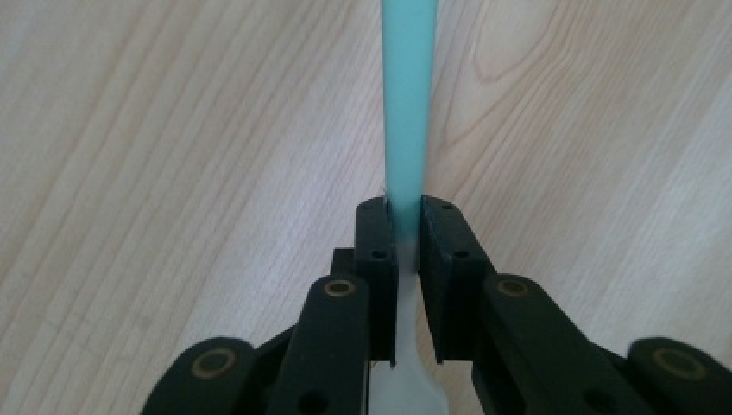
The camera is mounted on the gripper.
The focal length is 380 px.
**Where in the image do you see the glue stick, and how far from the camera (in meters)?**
No glue stick in view

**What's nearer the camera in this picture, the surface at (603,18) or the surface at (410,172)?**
surface at (410,172)

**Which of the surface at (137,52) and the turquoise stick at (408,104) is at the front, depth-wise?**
turquoise stick at (408,104)

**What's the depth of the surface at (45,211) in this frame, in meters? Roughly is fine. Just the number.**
0.15

